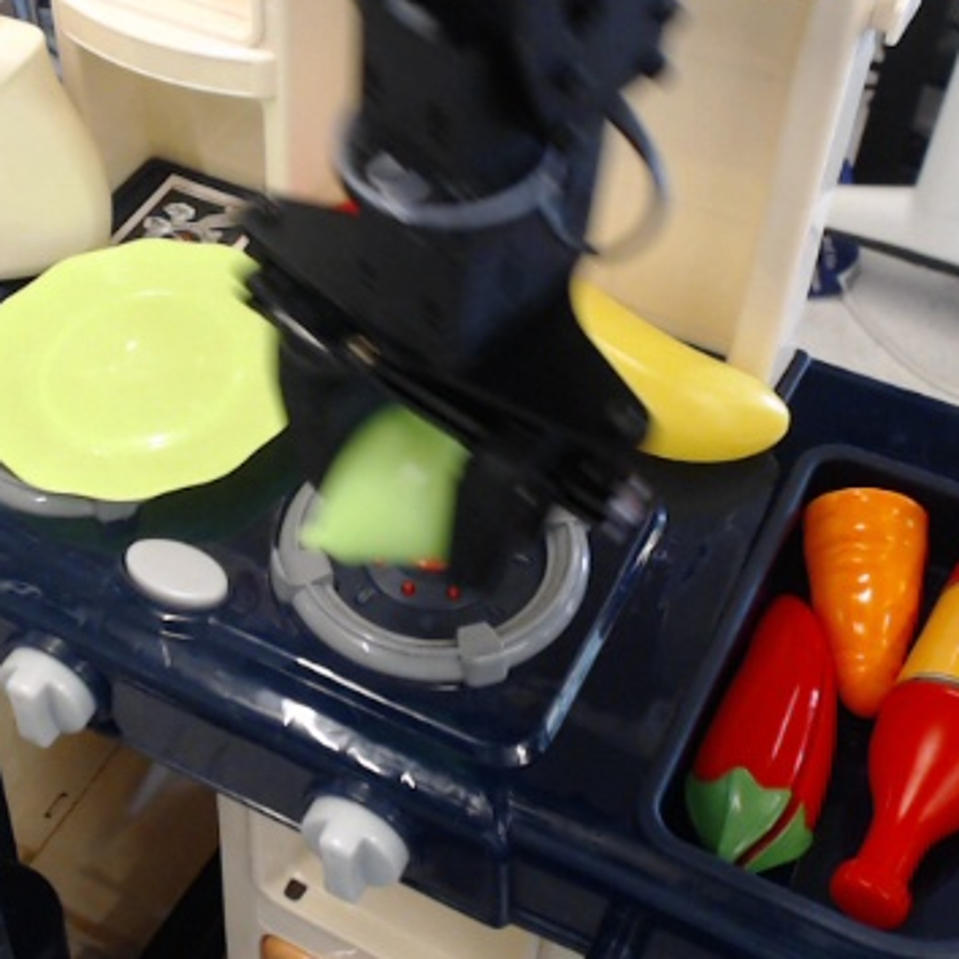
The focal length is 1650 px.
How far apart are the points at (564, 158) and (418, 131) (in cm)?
3.6
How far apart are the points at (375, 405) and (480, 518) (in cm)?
5.3
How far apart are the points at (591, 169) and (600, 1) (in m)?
0.060
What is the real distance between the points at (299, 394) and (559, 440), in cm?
6.1
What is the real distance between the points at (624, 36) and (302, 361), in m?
0.105
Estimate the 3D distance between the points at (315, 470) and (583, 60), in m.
0.135
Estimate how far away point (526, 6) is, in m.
0.249
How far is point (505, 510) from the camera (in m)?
0.330
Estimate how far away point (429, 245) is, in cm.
30.1
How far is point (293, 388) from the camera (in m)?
0.358
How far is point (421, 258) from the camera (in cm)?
30.5
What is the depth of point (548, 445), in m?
0.325
